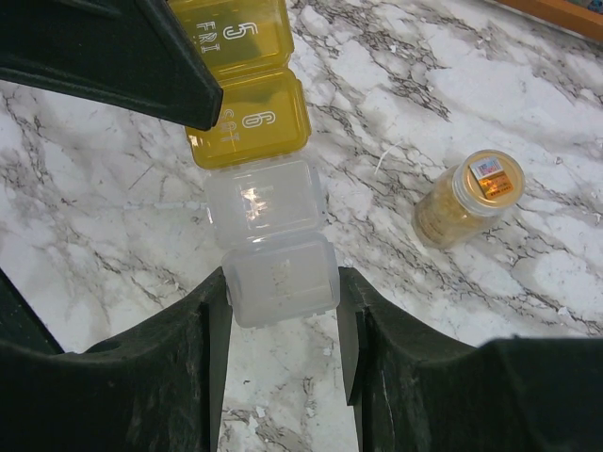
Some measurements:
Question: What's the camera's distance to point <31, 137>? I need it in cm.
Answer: Point <31, 137> sits about 34.0 centimetres away.

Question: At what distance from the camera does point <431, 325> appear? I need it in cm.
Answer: Roughly 29.5 centimetres from the viewpoint.

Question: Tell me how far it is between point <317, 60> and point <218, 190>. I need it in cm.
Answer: I get 27.7 centimetres.

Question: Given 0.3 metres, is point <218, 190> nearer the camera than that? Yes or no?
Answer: yes

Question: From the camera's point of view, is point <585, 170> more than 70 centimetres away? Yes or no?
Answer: no

